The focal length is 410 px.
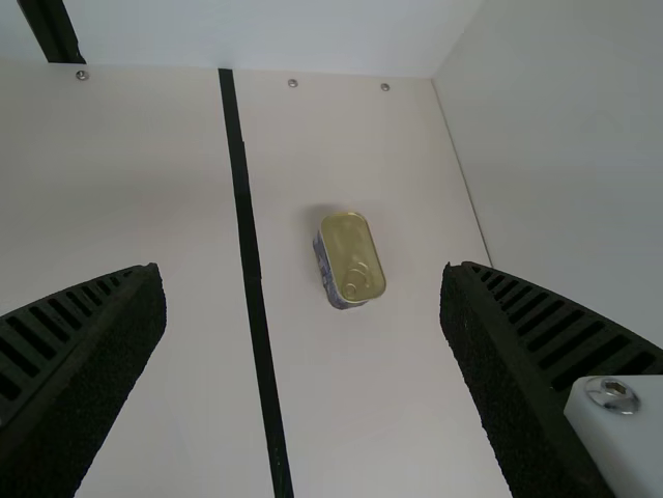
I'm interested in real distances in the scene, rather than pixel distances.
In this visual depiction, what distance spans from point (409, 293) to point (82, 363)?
1.438 feet

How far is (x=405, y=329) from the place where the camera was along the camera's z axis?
18.53 inches

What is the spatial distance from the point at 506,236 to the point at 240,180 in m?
0.338

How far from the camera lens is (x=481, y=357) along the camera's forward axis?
87mm

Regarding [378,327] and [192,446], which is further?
[378,327]

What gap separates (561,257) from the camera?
1.446 ft

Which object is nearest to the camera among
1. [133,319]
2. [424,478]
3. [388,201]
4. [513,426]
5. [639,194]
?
[513,426]

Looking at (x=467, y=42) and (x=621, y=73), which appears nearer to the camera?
(x=621, y=73)

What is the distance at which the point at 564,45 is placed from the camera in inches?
16.16

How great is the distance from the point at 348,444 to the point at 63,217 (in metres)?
0.373

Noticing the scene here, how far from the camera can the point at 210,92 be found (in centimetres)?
51.8

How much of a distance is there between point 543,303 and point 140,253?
1.366 feet

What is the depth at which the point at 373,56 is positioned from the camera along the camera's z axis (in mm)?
568

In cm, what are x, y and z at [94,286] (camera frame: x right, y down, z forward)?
(-5.7, 0.9, 9.6)

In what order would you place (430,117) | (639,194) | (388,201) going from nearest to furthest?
(639,194)
(388,201)
(430,117)

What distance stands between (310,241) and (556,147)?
288 millimetres

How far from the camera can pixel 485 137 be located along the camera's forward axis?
53.4cm

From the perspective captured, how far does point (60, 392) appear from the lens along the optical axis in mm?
67

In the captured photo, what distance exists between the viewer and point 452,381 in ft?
1.516

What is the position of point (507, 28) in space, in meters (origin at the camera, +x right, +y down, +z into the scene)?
(0.208, -0.261, 0.479)

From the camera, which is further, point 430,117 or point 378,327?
point 430,117

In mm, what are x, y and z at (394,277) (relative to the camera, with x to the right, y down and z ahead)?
(74, 35, 491)

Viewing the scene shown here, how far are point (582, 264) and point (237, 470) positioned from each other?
397mm
